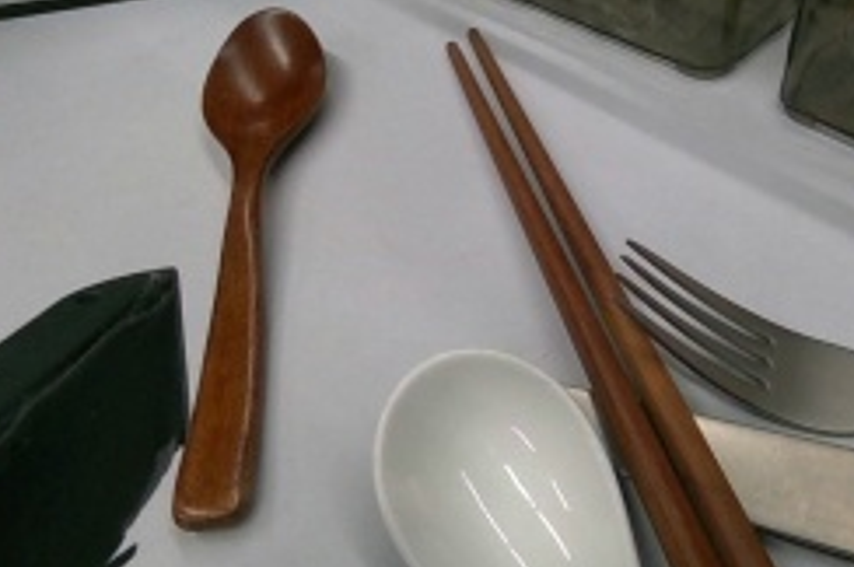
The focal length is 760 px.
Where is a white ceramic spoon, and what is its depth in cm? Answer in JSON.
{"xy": [498, 488], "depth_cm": 13.8}
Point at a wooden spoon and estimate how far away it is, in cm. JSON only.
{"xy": [264, 78], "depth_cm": 24.1}
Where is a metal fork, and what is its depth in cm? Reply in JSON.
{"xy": [806, 383], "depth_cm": 16.0}
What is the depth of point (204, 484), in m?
0.157
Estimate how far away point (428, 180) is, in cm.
22.3
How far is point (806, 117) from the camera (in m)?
0.217
